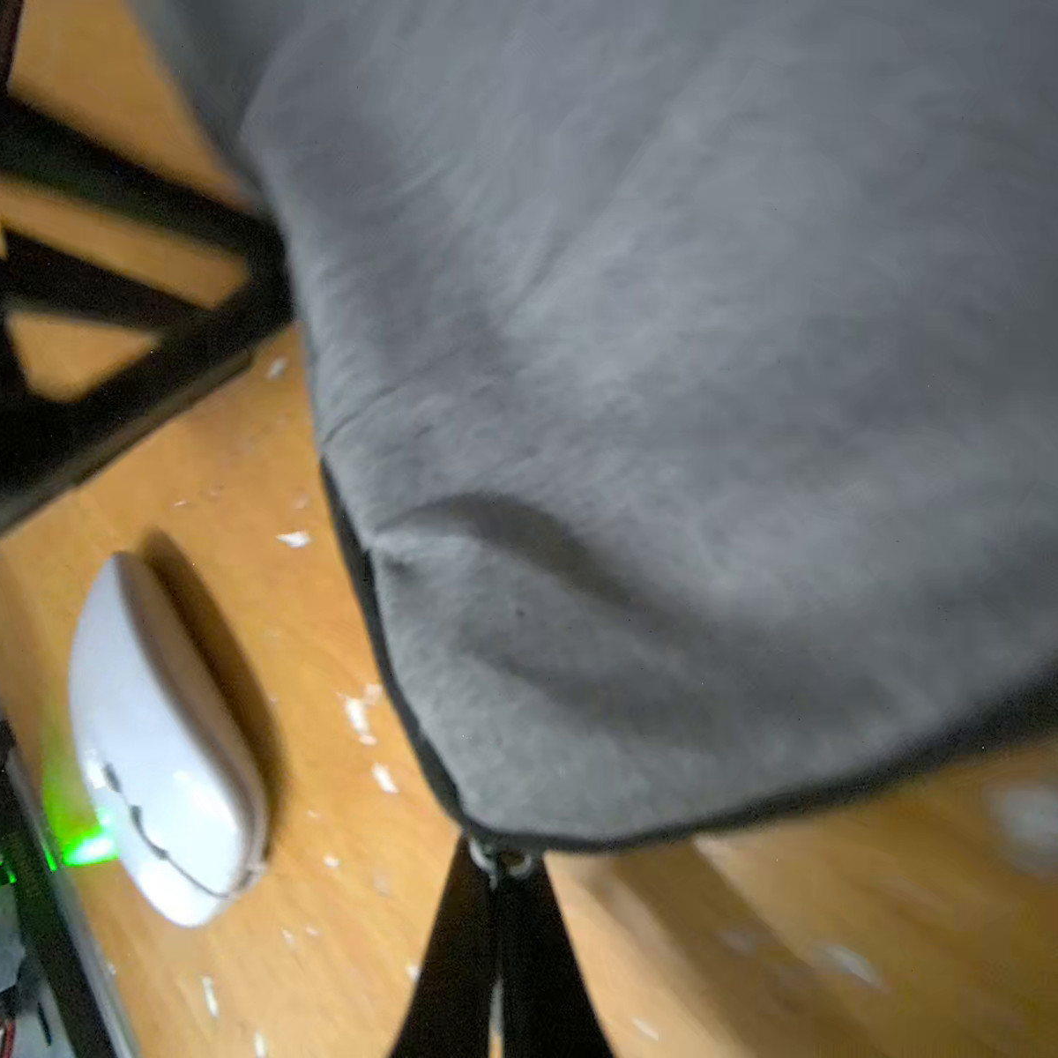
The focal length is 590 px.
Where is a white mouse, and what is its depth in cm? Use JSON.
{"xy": [171, 777], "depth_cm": 15.4}
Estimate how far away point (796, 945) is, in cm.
8.9
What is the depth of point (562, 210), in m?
0.083
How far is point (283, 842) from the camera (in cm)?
16.1
